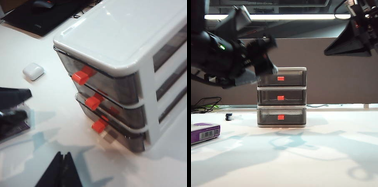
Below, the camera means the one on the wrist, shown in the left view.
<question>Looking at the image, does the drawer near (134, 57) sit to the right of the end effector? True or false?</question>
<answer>true</answer>
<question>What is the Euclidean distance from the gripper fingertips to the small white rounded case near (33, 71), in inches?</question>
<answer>Looks like 15.8 inches.</answer>
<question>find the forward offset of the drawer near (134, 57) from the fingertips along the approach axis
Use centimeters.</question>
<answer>Looks like 10.5 centimeters.</answer>
